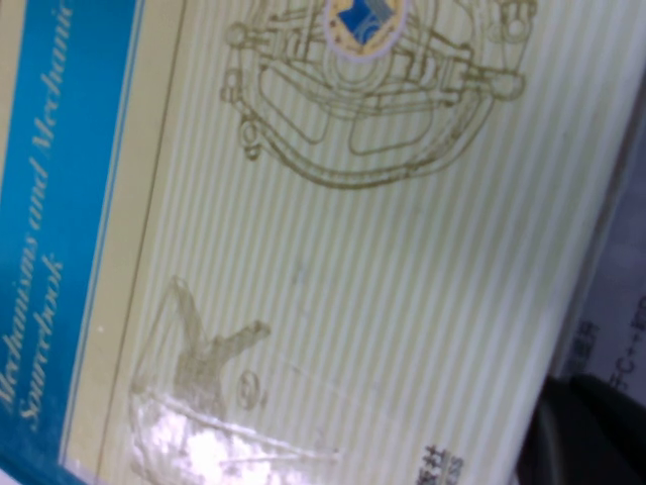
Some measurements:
### Give the depth of the book near [333, 254] relative to the camera.
The camera depth at the book near [333, 254] is 118 millimeters.

### How far back from the lens is the small blue emblem near [358, 18]?
From the viewpoint of this photo, the small blue emblem near [358, 18] is 114 millimeters away.

### Could you check which is nearer to the camera, the point at [287, 28] or the point at [67, 312]?
The nearer to the camera, of the point at [287, 28] and the point at [67, 312], is the point at [287, 28].

### what is distance of the point at [460, 420] to the camera
Seen from the camera, the point at [460, 420] lies at a depth of 109 millimeters.

### Estimate the distance between the camera and the point at [286, 399].
The distance between the lens and the point at [286, 399] is 125 millimeters.

### Quick check: how far is the book near [333, 254] from the small blue emblem near [358, 18]?
Between the book near [333, 254] and the small blue emblem near [358, 18], the distance is 44 millimeters.

### The point at [563, 212] is how far from the camera?
The camera depth at the point at [563, 212] is 100 millimeters.

